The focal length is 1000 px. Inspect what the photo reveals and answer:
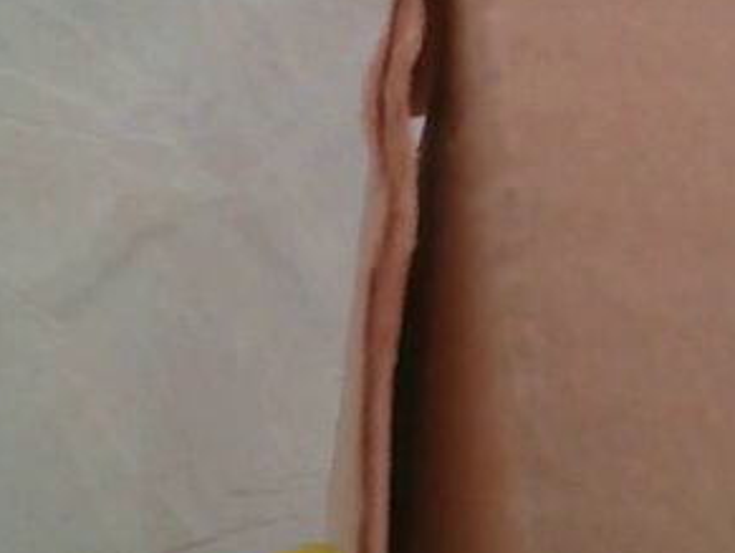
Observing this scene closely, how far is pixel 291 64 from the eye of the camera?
26.7cm

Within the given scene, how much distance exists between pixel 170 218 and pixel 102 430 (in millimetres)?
51

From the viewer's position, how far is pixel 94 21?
8.10 inches

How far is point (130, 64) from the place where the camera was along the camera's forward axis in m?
0.211

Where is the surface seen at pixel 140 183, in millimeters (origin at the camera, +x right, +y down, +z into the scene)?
(-46, -19, 202)

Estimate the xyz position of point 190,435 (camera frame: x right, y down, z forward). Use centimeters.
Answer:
(-3.4, 3.1, 19.3)

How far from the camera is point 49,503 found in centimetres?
16.1

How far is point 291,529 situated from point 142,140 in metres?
0.087

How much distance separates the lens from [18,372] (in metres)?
0.164

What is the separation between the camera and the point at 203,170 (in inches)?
8.69

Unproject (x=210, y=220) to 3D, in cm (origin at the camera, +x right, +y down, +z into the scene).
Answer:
(-3.4, -1.2, 21.8)

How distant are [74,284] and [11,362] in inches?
0.85

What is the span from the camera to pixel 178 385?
0.637 feet

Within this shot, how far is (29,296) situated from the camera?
0.557 feet

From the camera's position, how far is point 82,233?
184mm
